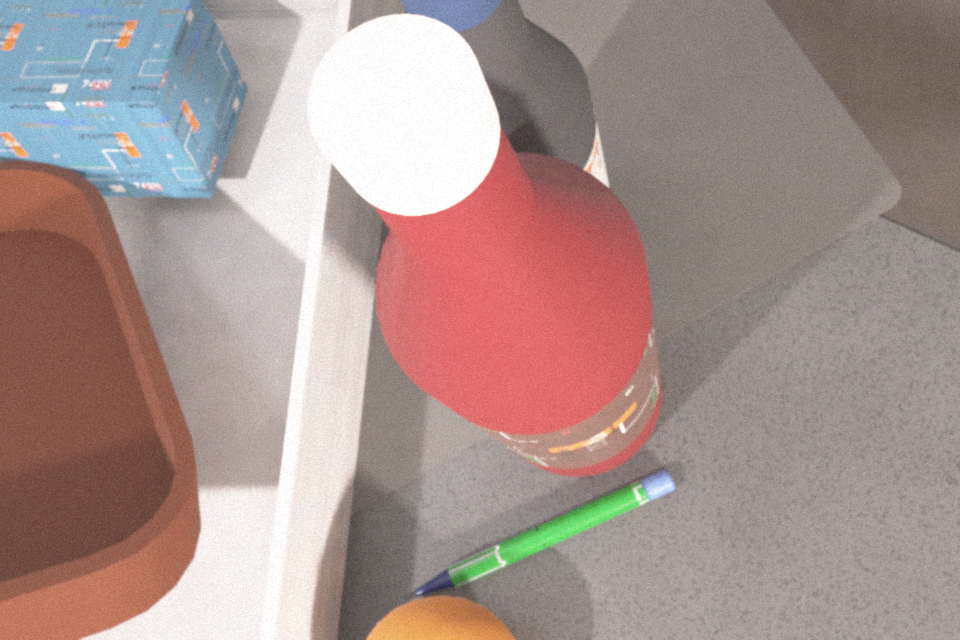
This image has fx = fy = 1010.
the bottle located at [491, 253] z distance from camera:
20.9 cm.
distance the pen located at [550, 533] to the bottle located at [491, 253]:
25.1 cm.
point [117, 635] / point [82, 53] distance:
26.6 cm.
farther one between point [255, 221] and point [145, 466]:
Point [255, 221].
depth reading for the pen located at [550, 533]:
43.5 cm.
